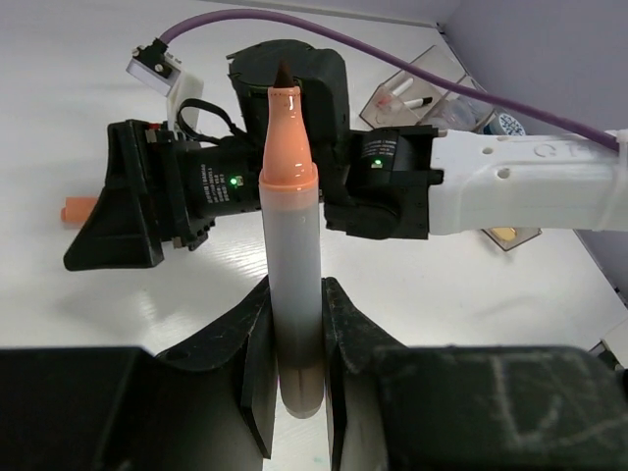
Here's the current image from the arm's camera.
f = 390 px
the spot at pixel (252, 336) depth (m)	0.088
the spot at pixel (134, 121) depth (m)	0.250
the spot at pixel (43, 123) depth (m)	0.381
